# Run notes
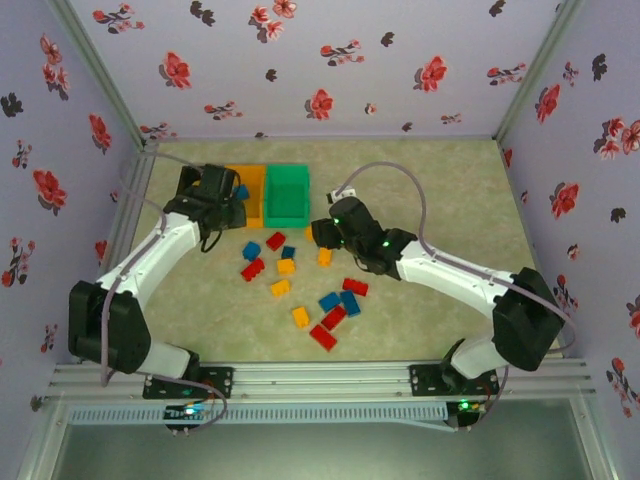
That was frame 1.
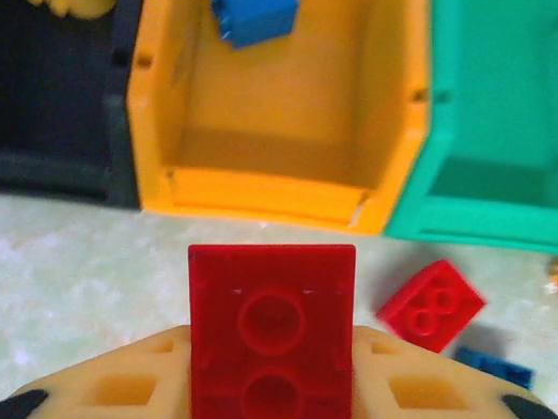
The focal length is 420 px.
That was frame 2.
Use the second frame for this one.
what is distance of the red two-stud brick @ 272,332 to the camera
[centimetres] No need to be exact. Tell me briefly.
Roughly 8 cm from the viewpoint.
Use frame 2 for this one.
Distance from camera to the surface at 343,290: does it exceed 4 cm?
Yes
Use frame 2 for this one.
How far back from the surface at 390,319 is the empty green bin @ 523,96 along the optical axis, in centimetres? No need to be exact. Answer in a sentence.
It's 4 cm deeper.
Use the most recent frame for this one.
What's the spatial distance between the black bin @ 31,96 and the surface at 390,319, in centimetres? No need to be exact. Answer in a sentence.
They're about 23 cm apart.
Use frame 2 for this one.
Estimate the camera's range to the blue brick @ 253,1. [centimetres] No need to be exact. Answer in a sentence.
It's about 22 cm away.
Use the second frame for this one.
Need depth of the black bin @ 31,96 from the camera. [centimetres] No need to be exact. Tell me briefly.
Somewhere near 23 cm.
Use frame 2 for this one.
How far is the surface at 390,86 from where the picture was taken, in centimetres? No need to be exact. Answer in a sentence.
Its depth is about 19 cm.
